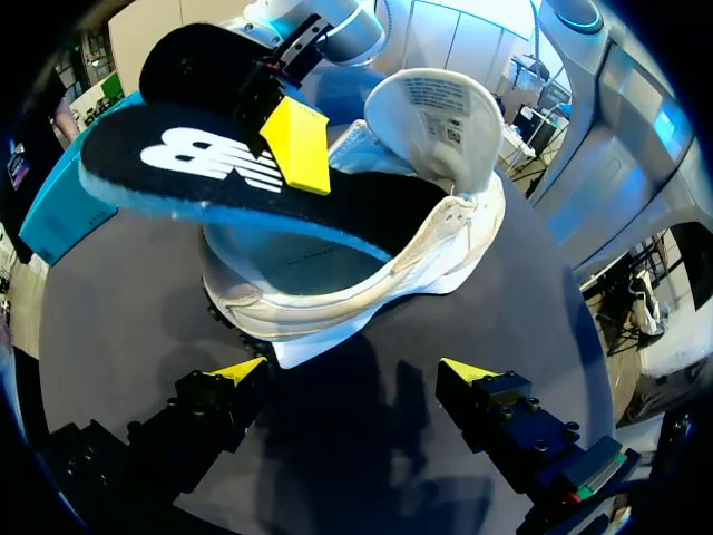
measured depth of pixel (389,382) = 16.9 cm
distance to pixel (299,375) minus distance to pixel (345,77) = -29.3 cm
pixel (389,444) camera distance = 14.5 cm
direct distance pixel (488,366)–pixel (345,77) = 67.4 cm
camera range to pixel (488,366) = 17.6 cm
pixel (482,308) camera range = 20.2 cm
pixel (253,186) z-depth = 6.3 cm
